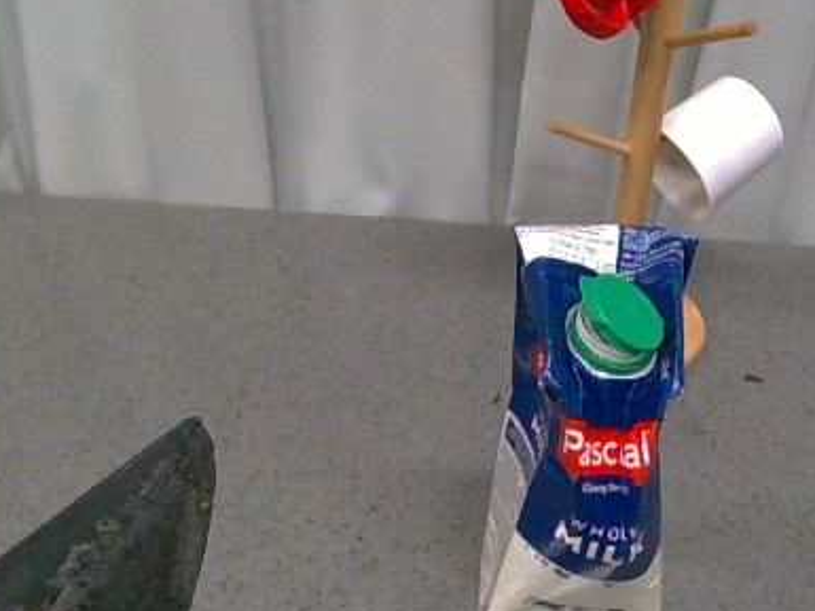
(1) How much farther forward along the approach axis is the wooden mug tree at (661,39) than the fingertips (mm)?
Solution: 405 millimetres
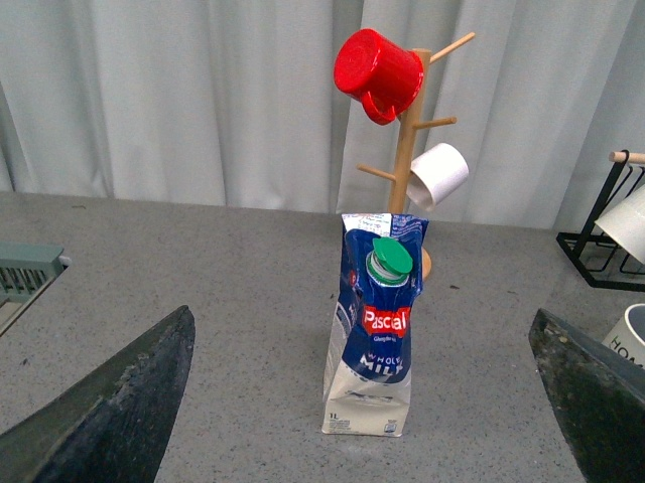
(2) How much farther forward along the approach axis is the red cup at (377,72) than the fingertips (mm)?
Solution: 346 millimetres
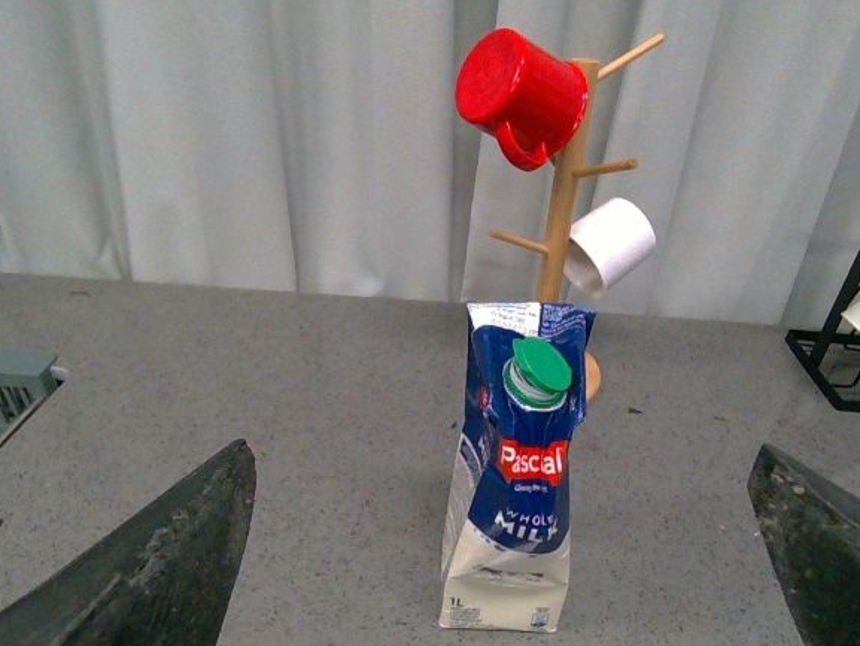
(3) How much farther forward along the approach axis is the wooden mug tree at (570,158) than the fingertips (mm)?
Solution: 403 millimetres
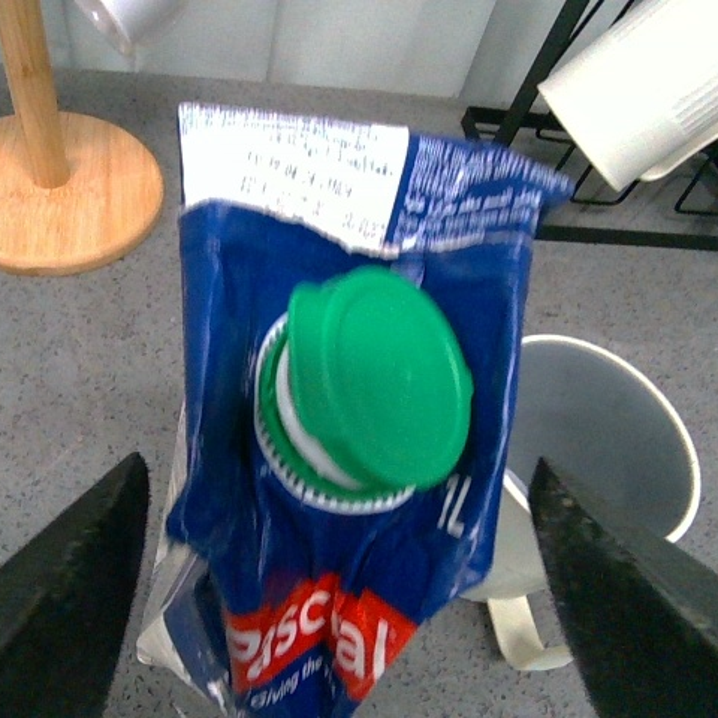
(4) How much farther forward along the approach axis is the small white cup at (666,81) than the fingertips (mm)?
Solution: 262 millimetres
